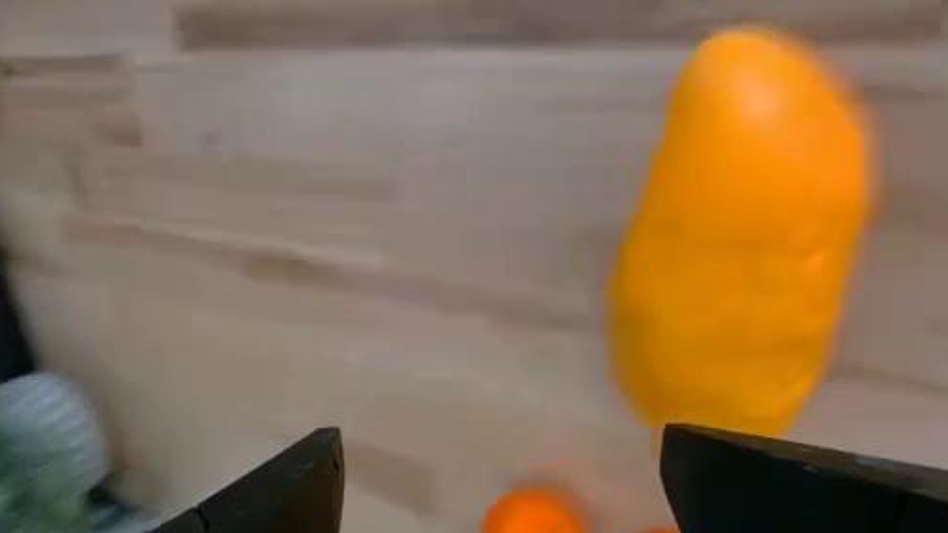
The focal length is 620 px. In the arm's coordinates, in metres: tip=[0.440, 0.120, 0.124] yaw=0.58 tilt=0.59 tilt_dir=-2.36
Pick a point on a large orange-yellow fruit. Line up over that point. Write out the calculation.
Large orange-yellow fruit: pixel (738, 247)
Going straight down, the gripper lands at: (640, 315)
Gap right in the image ≈ 0.020 m
Gap up in the image ≈ 0.022 m
Image right, in the arm's axes = (cos(yaw), sin(yaw)) = (cos(0.58), sin(0.58)) = (0.836, 0.548)
Image up, in the arm's axes = (-sin(yaw), cos(yaw)) = (-0.548, 0.836)
Move = gap right * image right + gap up * image up = 0.020 * (0.836, 0.548) + 0.022 * (-0.548, 0.836) = (0.005, 0.029) m
Goal = tip + move = (0.440, 0.120) + (0.005, 0.029) = (0.445, 0.149) m
Length of the move = sqrt(0.005^2 + 0.029^2) = 0.029 m
Lined up before the move (within 0.02 m)? 0.029 >= 0.02, so no
